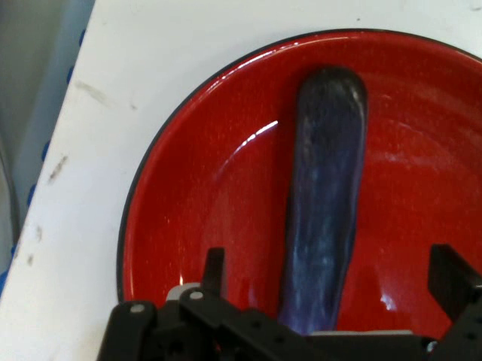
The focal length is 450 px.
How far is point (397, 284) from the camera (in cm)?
24.4
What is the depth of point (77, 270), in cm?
25.6
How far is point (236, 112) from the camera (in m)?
0.26
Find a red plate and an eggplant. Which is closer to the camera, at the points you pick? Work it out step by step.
Red plate: pixel (202, 210), depth: about 25.7 cm
Eggplant: pixel (327, 187), depth: about 22.4 cm
Depths: 22.4 < 25.7
Closer to the camera: eggplant
